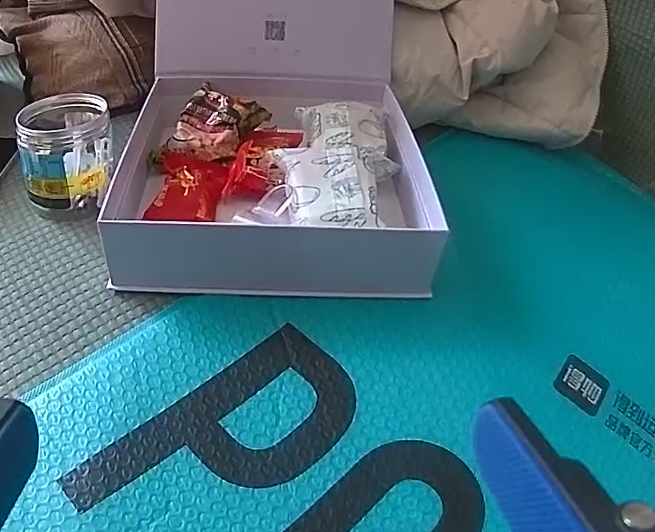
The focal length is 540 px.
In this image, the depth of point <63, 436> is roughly 25.9 centimeters.
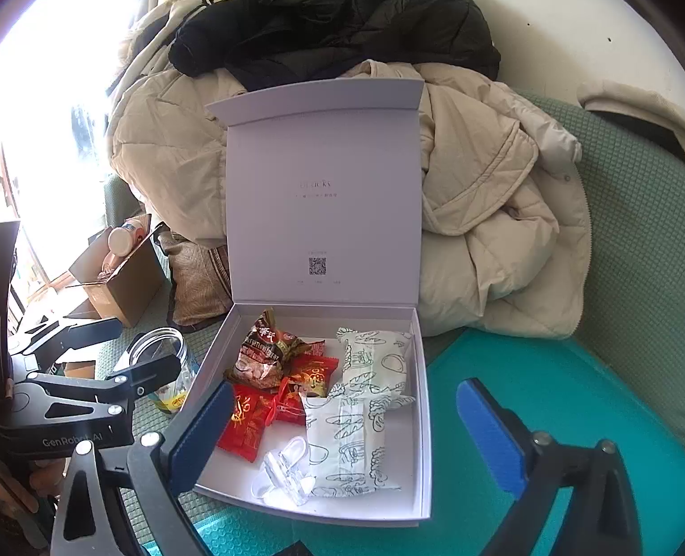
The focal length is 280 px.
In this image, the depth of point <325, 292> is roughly 30.8 centimeters.
